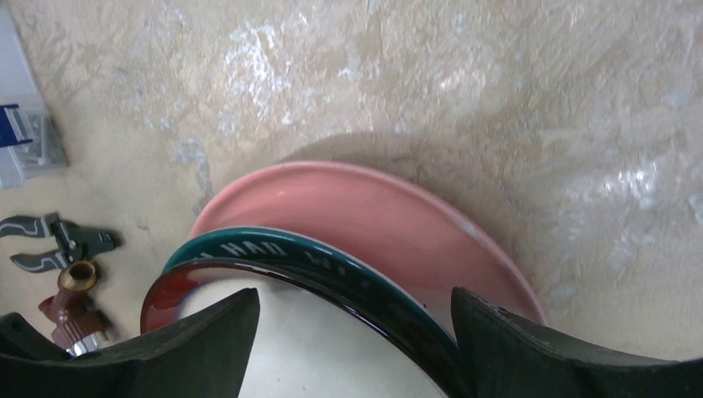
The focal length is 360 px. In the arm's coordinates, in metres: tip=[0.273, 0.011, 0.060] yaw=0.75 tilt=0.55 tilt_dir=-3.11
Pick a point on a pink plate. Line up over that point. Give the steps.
Pink plate: pixel (337, 202)
Where the gripper would land: (394, 236)
Gap right in the picture ≈ -0.019 m
Gap up in the picture ≈ 0.027 m
Picture right, in the arm's axes = (cos(yaw), sin(yaw)) = (cos(0.75), sin(0.75)) = (0.732, 0.682)
Picture up, in the arm's axes = (-sin(yaw), cos(yaw)) = (-0.682, 0.732)
Move = gap right · picture right + gap up · picture up = -0.019 · (0.732, 0.682) + 0.027 · (-0.682, 0.732) = (-0.032, 0.007) m
Target = tip + move = (0.273, 0.011) + (-0.032, 0.007) = (0.241, 0.018) m
Distance to move = √((-0.032)² + 0.007²) = 0.033 m
Lined up already (within 0.02 m)? 0.033 ≥ 0.02, so no
